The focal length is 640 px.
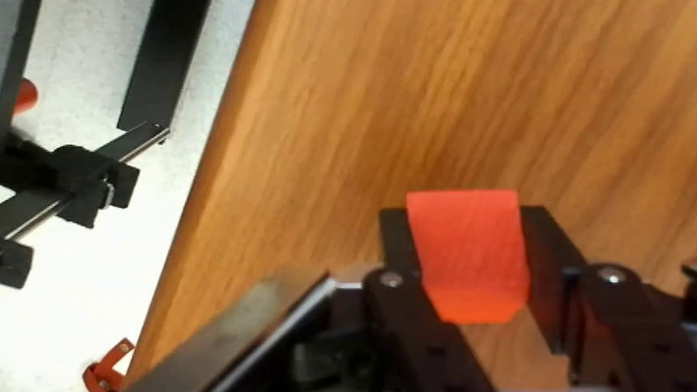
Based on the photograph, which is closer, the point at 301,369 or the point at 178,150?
the point at 301,369

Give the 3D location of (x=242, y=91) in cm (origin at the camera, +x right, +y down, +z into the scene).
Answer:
(-3.0, -2.9, 17.8)

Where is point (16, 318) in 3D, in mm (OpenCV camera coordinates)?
(-514, 190, 1004)

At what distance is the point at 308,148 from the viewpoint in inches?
7.23

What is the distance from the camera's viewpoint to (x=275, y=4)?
17.0cm

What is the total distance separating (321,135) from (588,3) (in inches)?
3.25

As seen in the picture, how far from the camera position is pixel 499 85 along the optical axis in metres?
0.180

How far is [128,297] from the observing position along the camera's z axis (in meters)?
0.994

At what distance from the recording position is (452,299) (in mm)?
153

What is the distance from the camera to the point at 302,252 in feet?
0.634

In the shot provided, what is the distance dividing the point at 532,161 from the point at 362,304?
0.279ft

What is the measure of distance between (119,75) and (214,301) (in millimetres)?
768

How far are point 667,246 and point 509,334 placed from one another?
5.6 cm

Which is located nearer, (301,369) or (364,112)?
(301,369)

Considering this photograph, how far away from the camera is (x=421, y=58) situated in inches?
6.94

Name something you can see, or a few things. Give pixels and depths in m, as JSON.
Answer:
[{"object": "red block", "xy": [470, 254], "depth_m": 0.155}]

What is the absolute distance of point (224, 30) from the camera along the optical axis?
864 mm

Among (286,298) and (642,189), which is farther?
(642,189)
